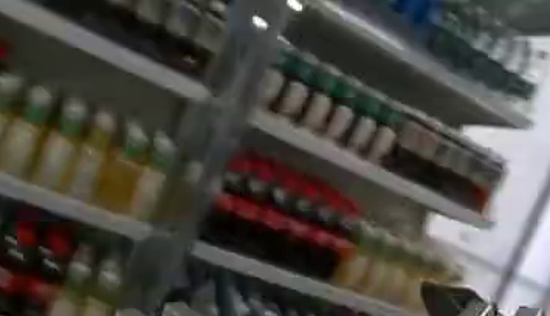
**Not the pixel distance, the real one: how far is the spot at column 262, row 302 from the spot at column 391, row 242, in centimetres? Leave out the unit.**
41.7

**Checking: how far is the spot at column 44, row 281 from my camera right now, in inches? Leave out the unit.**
46.3

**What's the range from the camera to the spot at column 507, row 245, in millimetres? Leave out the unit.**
2392

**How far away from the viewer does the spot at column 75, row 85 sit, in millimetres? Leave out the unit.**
1410

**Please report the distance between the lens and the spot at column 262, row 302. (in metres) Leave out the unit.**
1.503

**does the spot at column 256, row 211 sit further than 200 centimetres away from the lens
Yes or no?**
No

